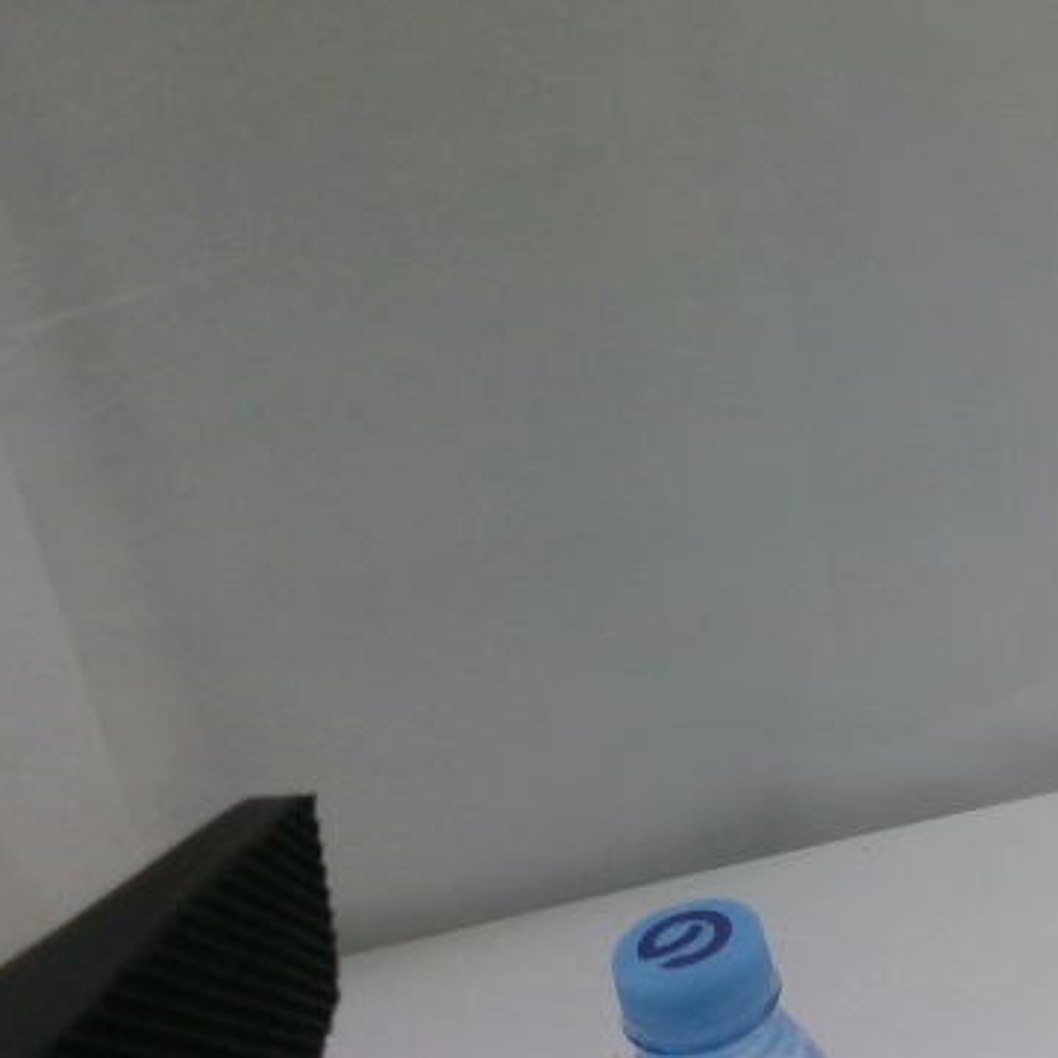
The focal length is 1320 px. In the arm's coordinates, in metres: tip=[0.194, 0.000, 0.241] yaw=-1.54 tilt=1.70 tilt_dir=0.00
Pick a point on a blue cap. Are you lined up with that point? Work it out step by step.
Blue cap: pixel (695, 971)
Where the gripper would land, going straight down: below the picture
Error right in the picture: about -0.031 m
Error up in the picture: about 0.127 m
Picture right, in the arm's axes = (cos(yaw), sin(yaw)) = (cos(-1.54), sin(-1.54)) = (0.031, -1.000)
Picture up, in the arm's axes = (-sin(yaw), cos(yaw)) = (1.000, 0.031)
Move = error right * picture right + error up * picture up = -0.031 * (0.031, -1.000) + 0.127 * (1.000, 0.031) = (0.126, 0.035) m
Target = tip + move = (0.194, 0.000) + (0.126, 0.035) = (0.320, 0.035) m
Length of the move = sqrt(0.126^2 + 0.035^2) = 0.131 m
Lined up (within 0.02 m)? 0.131 >= 0.02, so no
